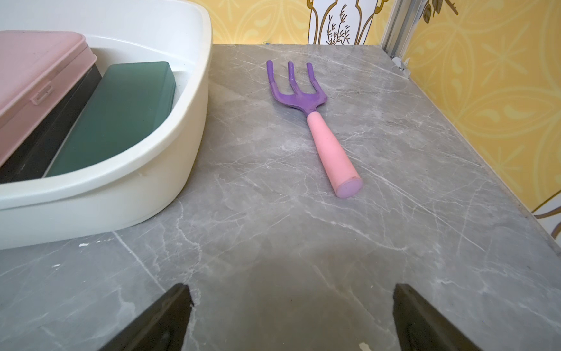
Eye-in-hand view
How far away from the viewer does the surface at (130,333) sit (centimetres)? About 7.1 cm.
In this image, which is closer: the surface at (258,42) or the surface at (488,263)? The surface at (488,263) sits closer.
How far away from the viewer does the surface at (427,34) sit (centimetres)? The depth is 38.5 cm.
camera distance: the surface at (32,199) less than the surface at (455,278)? (yes/no) yes
Need depth of the surface at (77,27) from the camera. I need it in centimetres. Roughly 27.7 cm.
